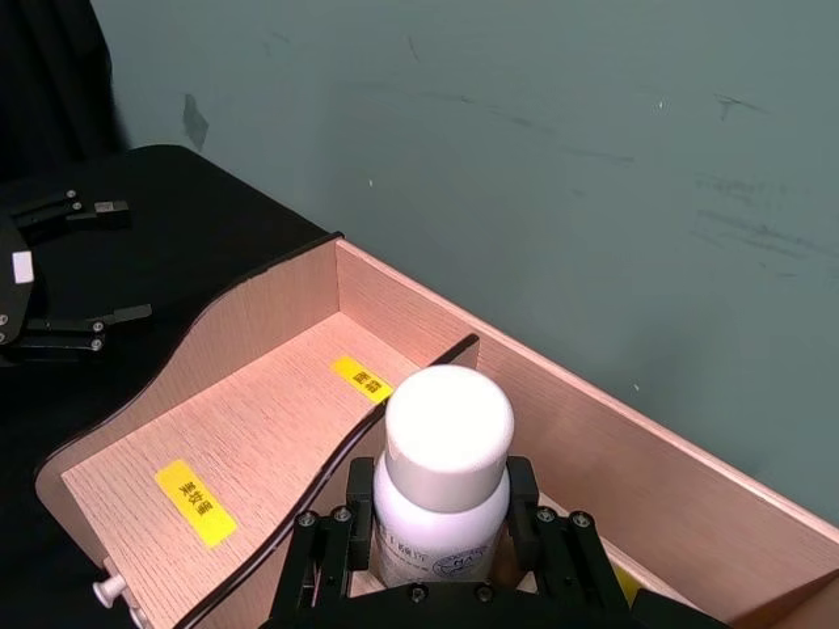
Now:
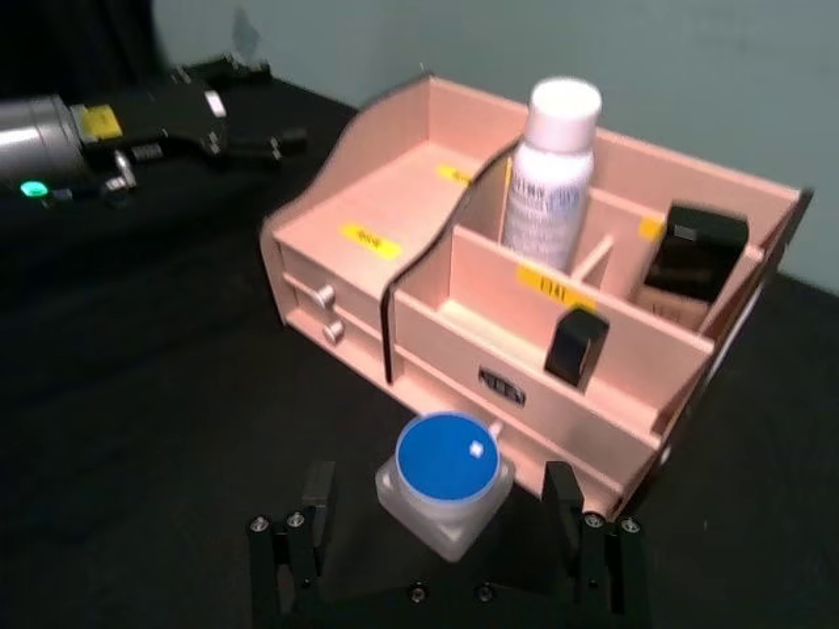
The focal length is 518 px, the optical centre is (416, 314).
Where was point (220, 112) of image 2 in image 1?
[27, 279]
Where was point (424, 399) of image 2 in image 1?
out of view
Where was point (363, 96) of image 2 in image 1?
[312, 206]
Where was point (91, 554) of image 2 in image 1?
out of view
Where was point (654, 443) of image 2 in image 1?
out of view
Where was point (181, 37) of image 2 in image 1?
[138, 115]
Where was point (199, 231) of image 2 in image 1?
[51, 389]
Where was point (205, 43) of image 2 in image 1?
[160, 125]
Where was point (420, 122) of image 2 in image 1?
[324, 293]
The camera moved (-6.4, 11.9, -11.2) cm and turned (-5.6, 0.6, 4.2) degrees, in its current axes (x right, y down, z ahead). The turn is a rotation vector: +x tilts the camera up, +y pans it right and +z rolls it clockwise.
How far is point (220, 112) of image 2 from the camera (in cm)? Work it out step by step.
Same point in image 1: (27, 279)
Lens distortion: small
Corrected for the turn = (27, 279) rotated by (5.6, -0.6, -4.2) degrees = (12, 257)
Parallax in x = 12 − 220 = -208 px
Pixels from centre = 12 − 416 = -404 px
Depth = (focal length × move right − pixels from centre × move ahead) ÷ parallax = (518 × (-6.4) − (-404) × (-11.2)) ÷ (-208) = (-3315.2 − 4524.8) ÷ (-208) = -7840 ÷ (-208) = 37.7 cm
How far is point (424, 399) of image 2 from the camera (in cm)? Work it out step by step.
Same point in image 1: out of view, so can't triangulate
Estimated depth ≈ 35.1 cm
